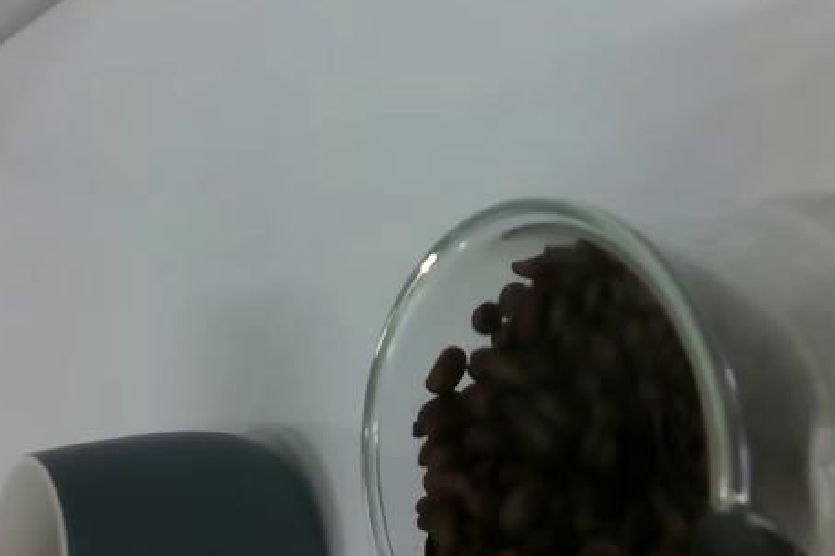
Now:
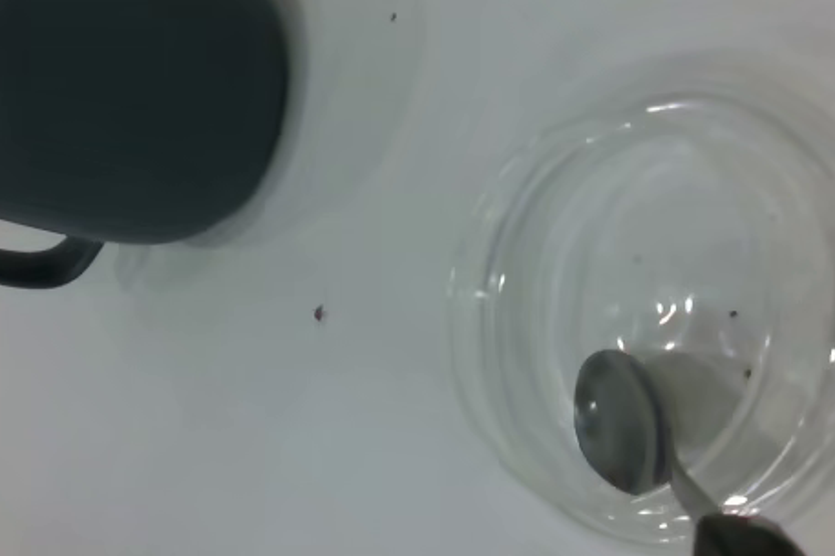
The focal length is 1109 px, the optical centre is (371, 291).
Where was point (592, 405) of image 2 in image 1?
out of view
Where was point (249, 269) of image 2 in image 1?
out of view
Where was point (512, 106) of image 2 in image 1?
out of view
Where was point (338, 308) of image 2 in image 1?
out of view
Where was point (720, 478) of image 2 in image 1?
out of view
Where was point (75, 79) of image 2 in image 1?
out of view
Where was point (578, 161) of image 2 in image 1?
out of view
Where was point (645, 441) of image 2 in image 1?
out of view
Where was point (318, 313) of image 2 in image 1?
out of view
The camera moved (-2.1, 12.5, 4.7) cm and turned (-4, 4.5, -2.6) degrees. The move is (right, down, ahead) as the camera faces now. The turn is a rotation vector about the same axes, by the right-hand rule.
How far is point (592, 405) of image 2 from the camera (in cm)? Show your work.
In image 1: out of view, so can't triangulate
Estimated depth ~ 21.2 cm
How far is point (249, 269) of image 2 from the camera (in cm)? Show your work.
In image 1: out of view, so can't triangulate
Estimated depth ~ 33.5 cm
